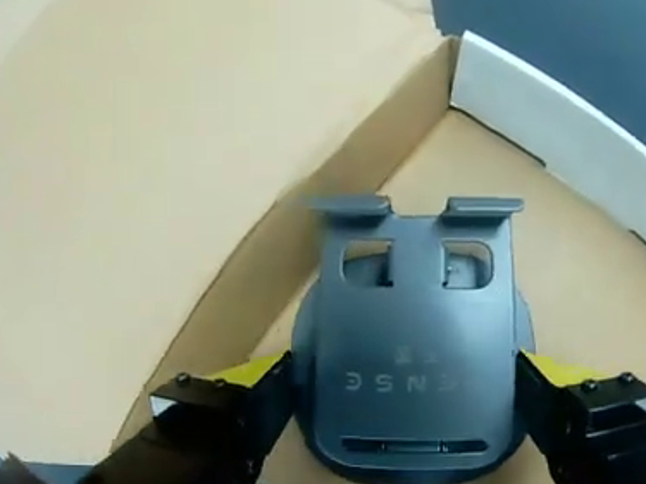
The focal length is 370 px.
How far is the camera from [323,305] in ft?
0.37

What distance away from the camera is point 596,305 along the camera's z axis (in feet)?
0.35

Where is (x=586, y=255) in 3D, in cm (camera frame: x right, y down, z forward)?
(9.9, 0.6, 11.1)

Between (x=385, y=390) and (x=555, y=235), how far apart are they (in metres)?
0.09

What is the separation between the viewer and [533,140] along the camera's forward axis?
0.12 m

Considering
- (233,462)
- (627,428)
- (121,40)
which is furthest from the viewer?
(121,40)

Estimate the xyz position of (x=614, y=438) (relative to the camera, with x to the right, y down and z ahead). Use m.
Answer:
(0.056, 0.042, 0.048)

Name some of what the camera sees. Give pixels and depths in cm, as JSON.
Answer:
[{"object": "dark grey metal phone stand", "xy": [414, 357], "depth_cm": 10.2}]

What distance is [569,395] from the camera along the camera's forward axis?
0.212 ft

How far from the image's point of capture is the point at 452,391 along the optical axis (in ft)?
0.32

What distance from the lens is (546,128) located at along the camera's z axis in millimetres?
110

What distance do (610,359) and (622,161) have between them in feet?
0.25

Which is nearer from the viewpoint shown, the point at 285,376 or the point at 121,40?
the point at 285,376

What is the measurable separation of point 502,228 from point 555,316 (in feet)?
0.14

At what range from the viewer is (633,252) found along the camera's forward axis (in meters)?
0.11

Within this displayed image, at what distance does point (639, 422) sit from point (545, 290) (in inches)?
2.76

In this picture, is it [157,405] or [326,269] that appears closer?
[157,405]

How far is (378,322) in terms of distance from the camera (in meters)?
0.11
